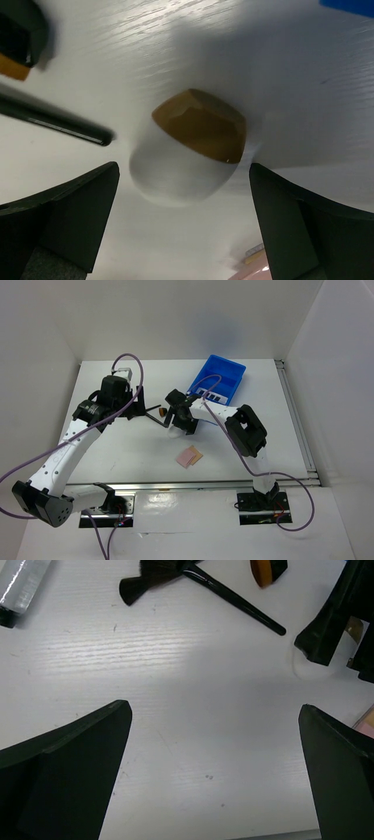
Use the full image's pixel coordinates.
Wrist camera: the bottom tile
The left/right gap between the gripper fingers and the black cap at column 1, row 614 measures 228 millimetres to the left.
The distance from the camera to the black cap at column 1, row 614 is 324 millimetres.
